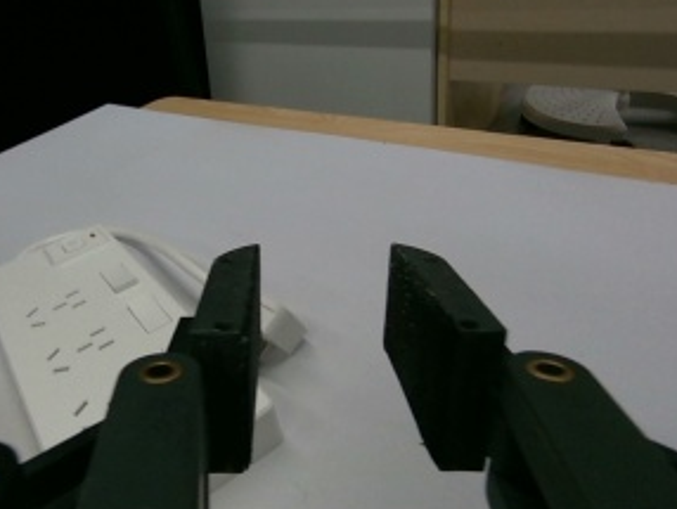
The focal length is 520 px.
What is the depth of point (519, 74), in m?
1.284
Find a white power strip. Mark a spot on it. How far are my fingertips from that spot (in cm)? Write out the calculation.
Where the fingertips would meet: pixel (321, 283), depth ≈ 11.2 cm
White power strip: pixel (84, 313), depth ≈ 27.6 cm
Ahead = object depth - fingertip depth = 27.6 - 11.2 = 16.4 cm
Right of the fingertips ≈ -11.5 cm
Down from the fingertips ≈ 2.6 cm
Straight-line distance = sqrt(ahead^2 + right^2 + down^2) = sqrt(16.4^2 + (-11.5)^2 + 2.6^2) = 20.2 cm
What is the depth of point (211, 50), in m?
1.602
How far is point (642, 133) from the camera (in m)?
1.593
